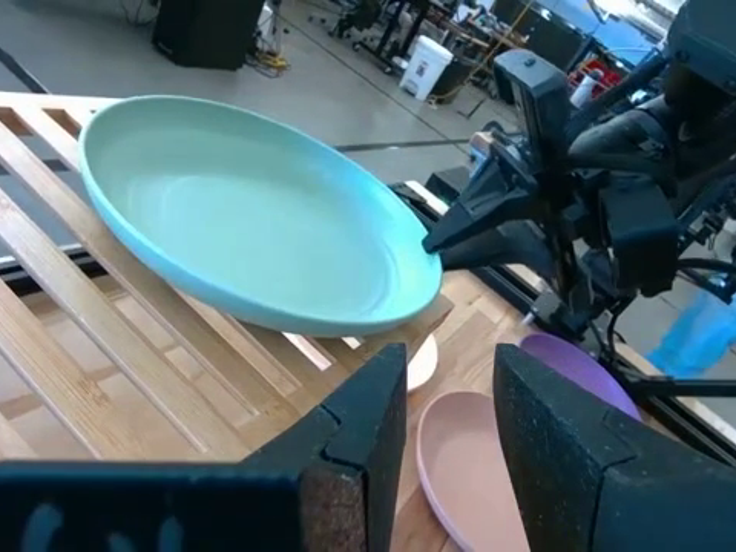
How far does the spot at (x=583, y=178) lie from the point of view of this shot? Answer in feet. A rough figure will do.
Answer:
Somewhere near 1 foot.
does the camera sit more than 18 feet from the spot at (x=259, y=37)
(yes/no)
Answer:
No
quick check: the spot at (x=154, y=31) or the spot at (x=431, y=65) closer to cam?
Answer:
The spot at (x=154, y=31) is closer.
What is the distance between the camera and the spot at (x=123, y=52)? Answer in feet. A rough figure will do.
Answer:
The camera is 10 feet from the spot at (x=123, y=52).
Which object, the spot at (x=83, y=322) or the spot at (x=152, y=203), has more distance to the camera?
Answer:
The spot at (x=152, y=203) lies farther out.
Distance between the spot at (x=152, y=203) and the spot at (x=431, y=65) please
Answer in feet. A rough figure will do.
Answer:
roughly 18 feet
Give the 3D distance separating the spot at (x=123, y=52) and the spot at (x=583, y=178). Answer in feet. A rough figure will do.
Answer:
About 11 feet.
